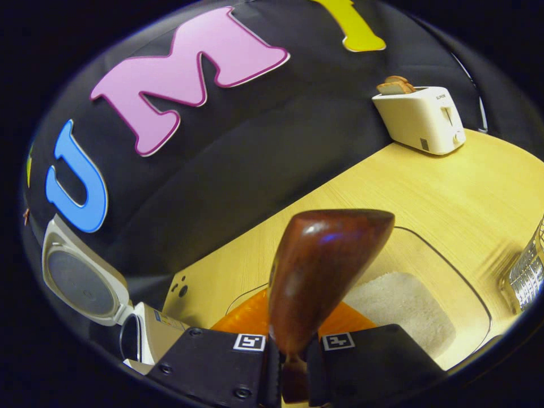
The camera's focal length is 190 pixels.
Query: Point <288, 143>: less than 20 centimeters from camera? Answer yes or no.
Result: No.
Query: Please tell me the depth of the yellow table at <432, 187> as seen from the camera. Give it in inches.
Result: 9.1 inches.
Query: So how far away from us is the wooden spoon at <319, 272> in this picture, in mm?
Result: 53 millimeters.
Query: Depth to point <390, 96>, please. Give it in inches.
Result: 10.9 inches.
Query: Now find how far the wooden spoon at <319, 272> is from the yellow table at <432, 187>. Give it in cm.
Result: 33.0 centimeters.
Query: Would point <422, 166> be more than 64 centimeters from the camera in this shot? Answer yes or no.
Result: No.
